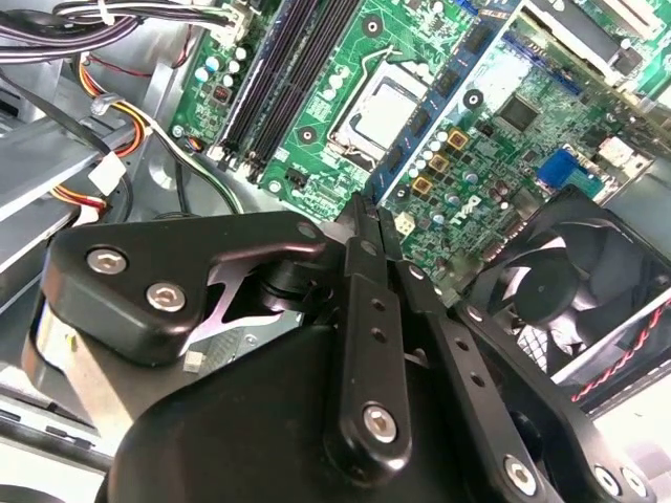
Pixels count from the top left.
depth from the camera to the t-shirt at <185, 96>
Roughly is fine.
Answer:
I don't see any t-shirt in this image.
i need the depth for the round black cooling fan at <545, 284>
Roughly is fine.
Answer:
Maybe 21 centimetres.
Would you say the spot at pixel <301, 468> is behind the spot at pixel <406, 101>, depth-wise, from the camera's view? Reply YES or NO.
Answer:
NO
